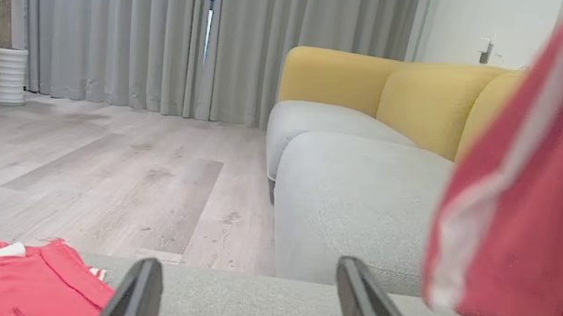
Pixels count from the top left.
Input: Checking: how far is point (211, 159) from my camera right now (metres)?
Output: 2.402 metres
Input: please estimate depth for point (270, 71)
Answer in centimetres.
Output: 360.9 centimetres
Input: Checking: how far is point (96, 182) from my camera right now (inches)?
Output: 68.0 inches
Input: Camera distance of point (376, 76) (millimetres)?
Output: 2747 millimetres
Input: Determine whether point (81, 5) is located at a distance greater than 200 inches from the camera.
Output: no
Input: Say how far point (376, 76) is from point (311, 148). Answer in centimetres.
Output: 155.5 centimetres
